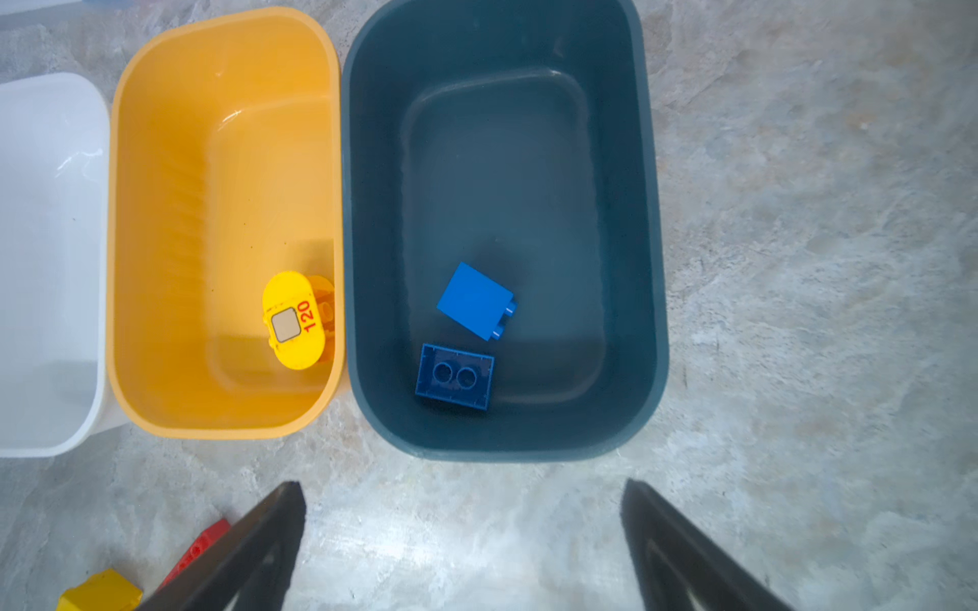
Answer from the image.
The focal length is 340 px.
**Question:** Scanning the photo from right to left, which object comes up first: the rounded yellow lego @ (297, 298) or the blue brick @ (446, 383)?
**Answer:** the blue brick

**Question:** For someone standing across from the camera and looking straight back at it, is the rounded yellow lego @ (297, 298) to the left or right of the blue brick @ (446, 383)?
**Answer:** right

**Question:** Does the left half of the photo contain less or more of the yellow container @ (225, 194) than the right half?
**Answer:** more

